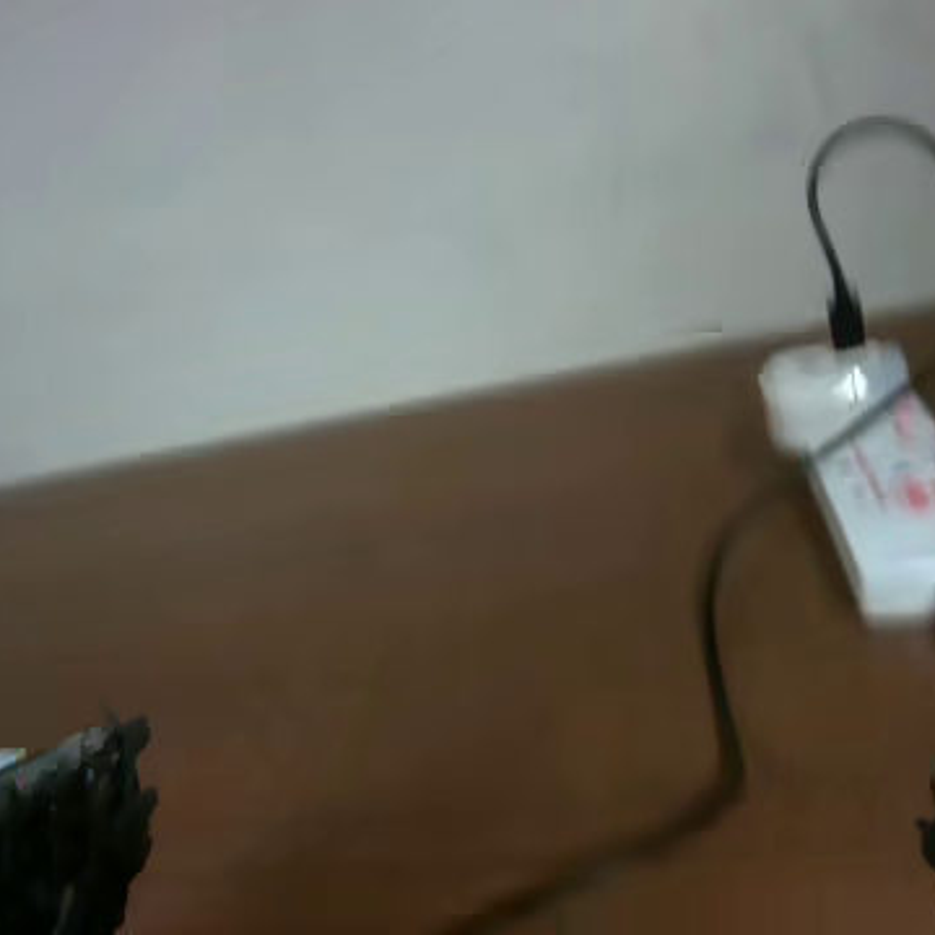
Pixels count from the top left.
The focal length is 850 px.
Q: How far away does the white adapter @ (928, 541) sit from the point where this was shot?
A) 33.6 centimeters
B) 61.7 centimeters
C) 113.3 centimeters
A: A
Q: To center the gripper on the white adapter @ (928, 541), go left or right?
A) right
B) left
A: A
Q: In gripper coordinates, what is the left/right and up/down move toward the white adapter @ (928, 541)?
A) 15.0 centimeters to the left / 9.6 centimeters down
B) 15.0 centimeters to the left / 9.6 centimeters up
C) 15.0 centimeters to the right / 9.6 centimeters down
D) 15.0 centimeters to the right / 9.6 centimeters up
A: C
